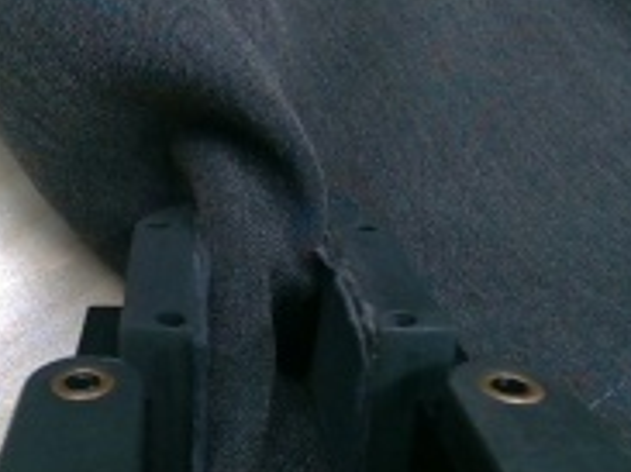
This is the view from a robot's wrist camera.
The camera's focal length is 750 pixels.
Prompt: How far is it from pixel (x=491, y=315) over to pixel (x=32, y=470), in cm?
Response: 8.0cm or so.

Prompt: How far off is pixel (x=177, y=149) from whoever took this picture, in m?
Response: It's 0.097m away.

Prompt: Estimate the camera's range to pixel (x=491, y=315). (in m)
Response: It's about 0.122m away.

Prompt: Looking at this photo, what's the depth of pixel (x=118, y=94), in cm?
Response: 9.3cm from the camera.

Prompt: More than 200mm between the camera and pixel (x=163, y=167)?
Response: No.

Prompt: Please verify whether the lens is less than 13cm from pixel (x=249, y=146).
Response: Yes.

